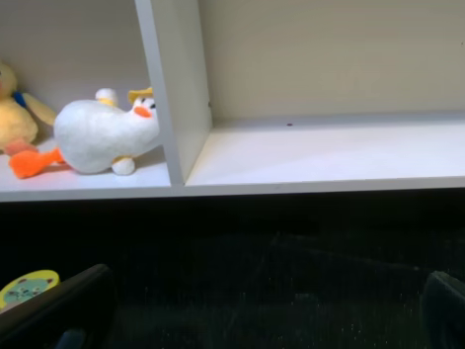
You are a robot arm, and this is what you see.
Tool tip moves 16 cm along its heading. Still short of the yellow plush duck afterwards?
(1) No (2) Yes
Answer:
2
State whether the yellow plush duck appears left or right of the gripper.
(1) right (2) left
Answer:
2
